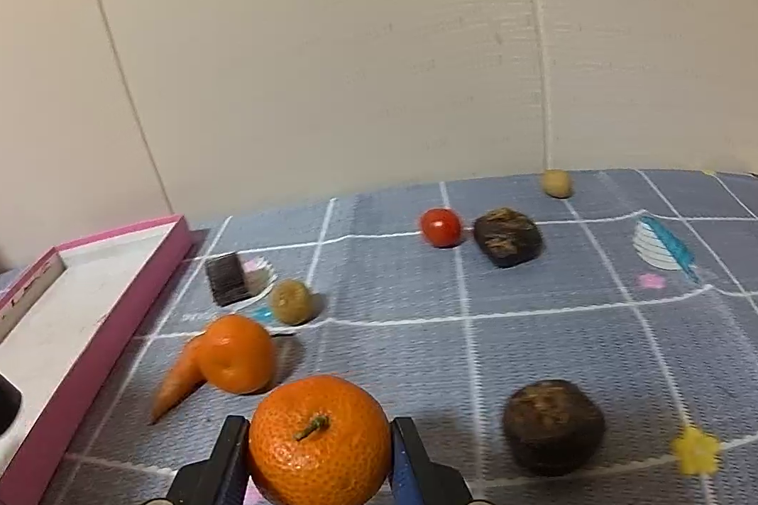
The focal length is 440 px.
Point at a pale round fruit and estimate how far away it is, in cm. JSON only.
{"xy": [558, 182], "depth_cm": 31.0}
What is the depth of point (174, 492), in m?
0.084
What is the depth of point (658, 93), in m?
0.290
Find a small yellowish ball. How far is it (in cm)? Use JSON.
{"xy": [291, 303], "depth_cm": 25.3}
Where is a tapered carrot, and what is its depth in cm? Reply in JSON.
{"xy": [177, 386], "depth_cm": 23.0}
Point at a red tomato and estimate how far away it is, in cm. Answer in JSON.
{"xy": [441, 228], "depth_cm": 28.6}
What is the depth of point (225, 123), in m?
0.382
